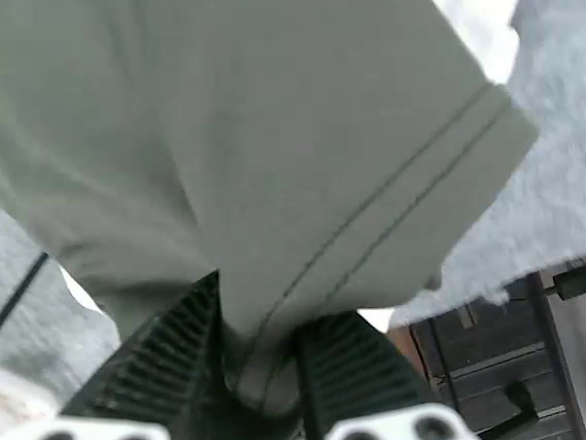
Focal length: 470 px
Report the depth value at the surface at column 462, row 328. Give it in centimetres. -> 98.2cm.
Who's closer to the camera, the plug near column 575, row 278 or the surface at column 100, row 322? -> The surface at column 100, row 322.
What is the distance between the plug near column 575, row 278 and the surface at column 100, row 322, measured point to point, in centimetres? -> 71.5cm.
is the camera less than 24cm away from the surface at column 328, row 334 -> Yep.
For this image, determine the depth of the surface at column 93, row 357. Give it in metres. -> 0.249m.
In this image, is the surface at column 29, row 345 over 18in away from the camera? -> Nope.
